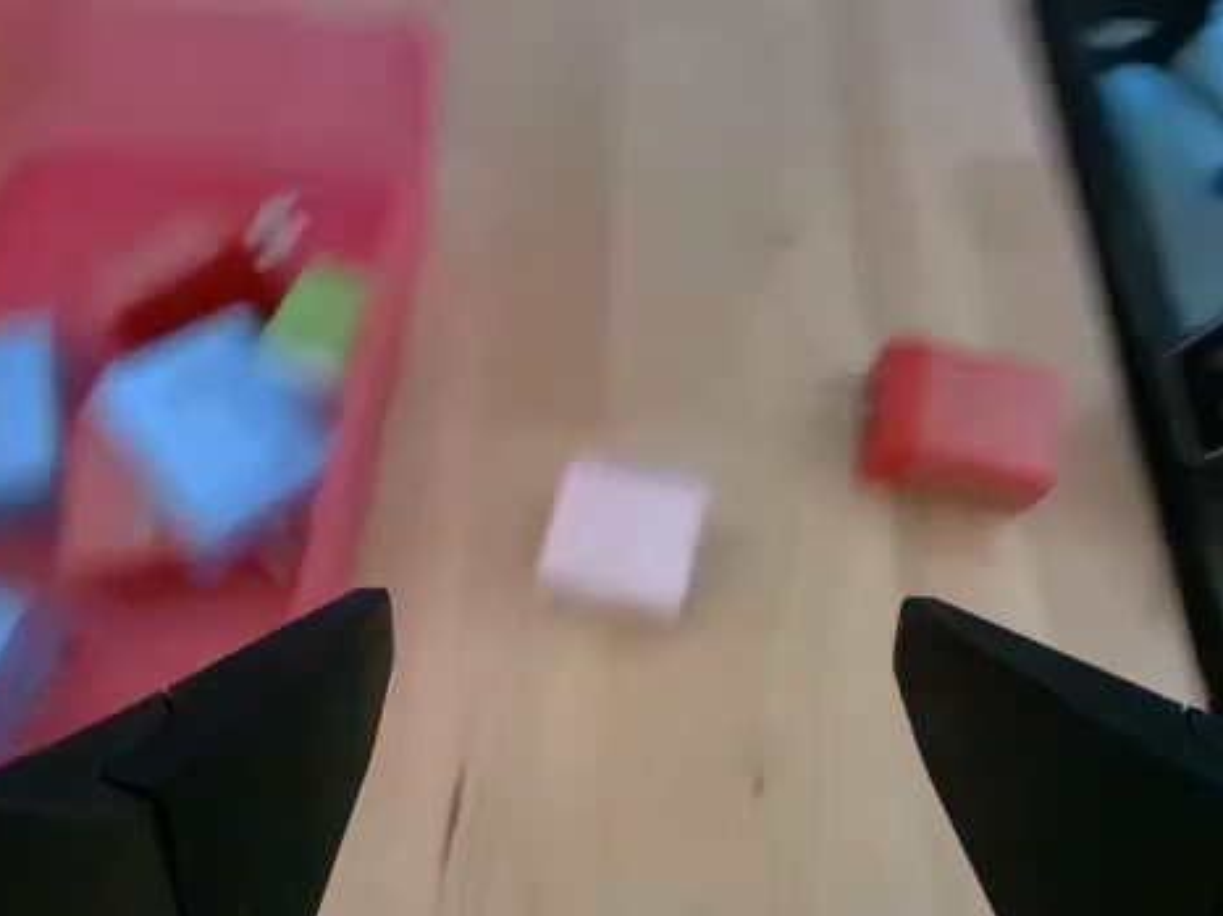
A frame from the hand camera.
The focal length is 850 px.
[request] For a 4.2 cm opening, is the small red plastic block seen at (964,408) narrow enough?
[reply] no
